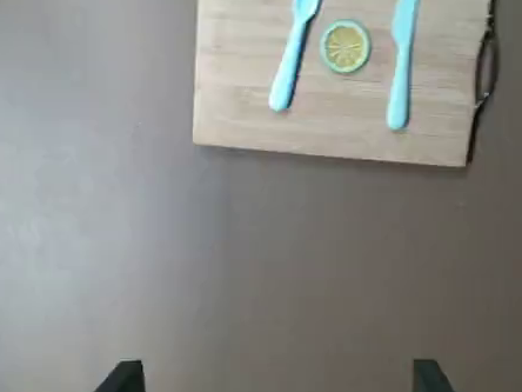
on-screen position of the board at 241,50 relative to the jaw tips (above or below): Above.
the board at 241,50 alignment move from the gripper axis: Left: 6.8 cm; up: 18.8 cm.
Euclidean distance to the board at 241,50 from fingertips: 43.7 cm.
